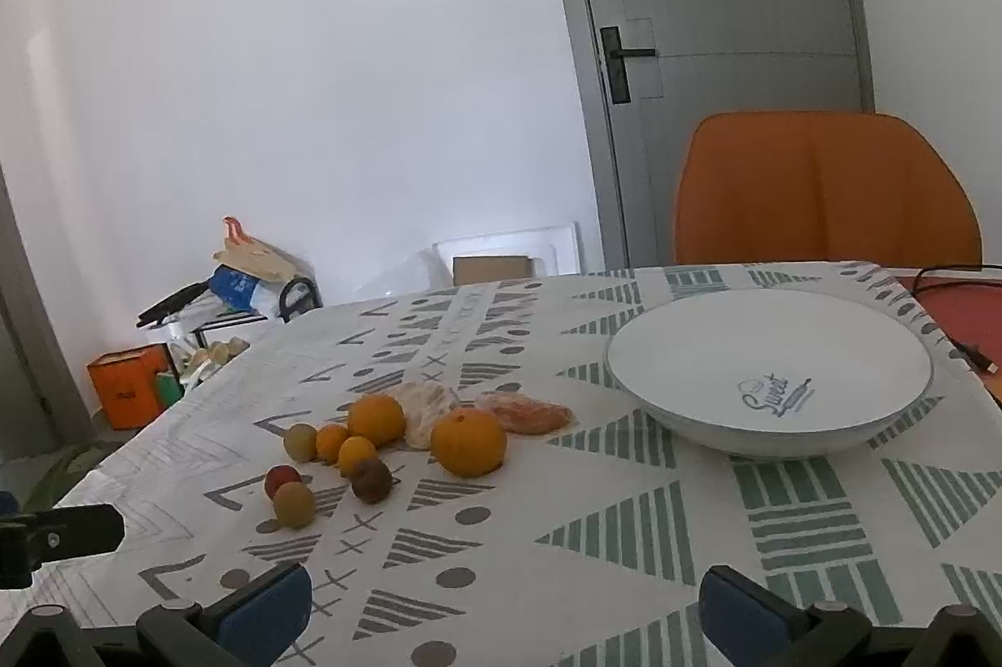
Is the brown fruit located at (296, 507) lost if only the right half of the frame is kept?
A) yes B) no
A)
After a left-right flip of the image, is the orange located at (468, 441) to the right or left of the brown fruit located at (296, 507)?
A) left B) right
A)
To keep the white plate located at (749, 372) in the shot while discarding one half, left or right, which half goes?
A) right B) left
B)
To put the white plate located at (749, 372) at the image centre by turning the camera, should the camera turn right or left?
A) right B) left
A)
